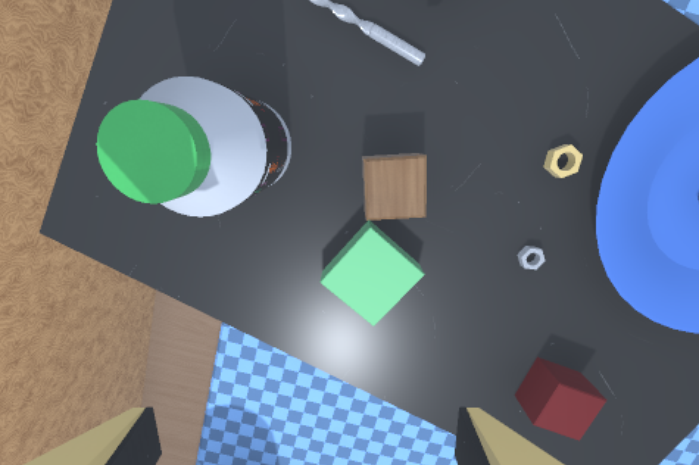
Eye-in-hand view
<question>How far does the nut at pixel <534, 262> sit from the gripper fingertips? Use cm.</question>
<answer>About 20.8 centimeters</answer>
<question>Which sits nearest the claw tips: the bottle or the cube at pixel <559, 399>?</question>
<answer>The bottle</answer>
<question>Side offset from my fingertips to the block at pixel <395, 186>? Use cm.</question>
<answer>Right by 3.4 centimeters</answer>
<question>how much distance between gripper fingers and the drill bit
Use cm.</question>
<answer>About 20.5 centimeters</answer>
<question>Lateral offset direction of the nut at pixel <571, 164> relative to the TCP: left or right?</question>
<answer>Right</answer>
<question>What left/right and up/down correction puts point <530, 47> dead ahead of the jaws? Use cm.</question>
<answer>Right by 10.8 centimeters / up by 10.7 centimeters</answer>
